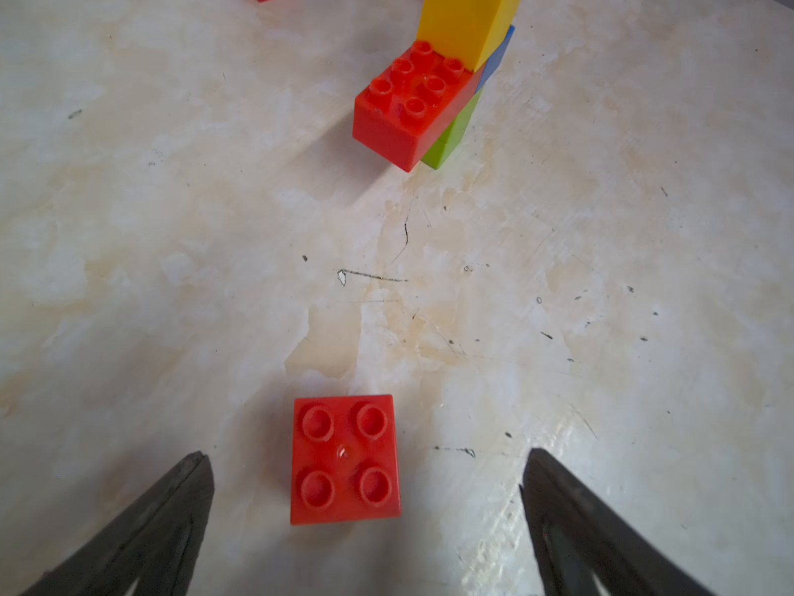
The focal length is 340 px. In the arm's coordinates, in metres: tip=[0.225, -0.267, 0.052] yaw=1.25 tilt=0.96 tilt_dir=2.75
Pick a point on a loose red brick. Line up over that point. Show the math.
Loose red brick: pixel (345, 459)
Spot straight below the gripper: (360, 472)
Offset right in the picture ~ -0.004 m
Offset up in the picture ~ 0.004 m
Picture right, in the arm's axes = (cos(yaw), sin(yaw)) = (cos(1.25), sin(1.25)) = (0.315, 0.949)
Picture up, in the arm's axes = (-sin(yaw), cos(yaw)) = (-0.949, 0.315)
Move = offset right * picture right + offset up * picture up = -0.004 * (0.315, 0.949) + 0.004 * (-0.949, 0.315) = (-0.005, -0.003) m
Target = tip + move = (0.225, -0.267) + (-0.005, -0.003) = (0.220, -0.270) m
Distance to move = sqrt((-0.005)**2 + (-0.003)**2) = 0.006 m
Lined up to begin with (within 0.02 m)? 0.006 < 0.02, so yes
